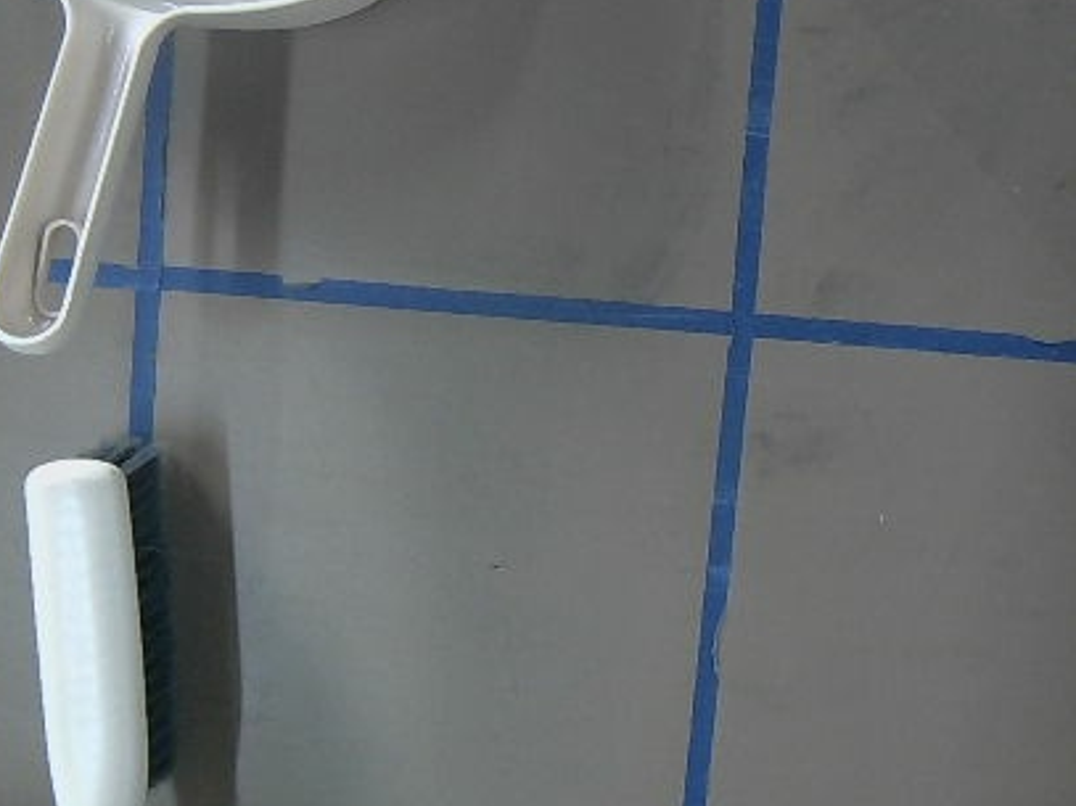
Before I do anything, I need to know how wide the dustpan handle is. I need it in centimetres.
3.0
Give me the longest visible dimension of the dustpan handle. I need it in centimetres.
12.5
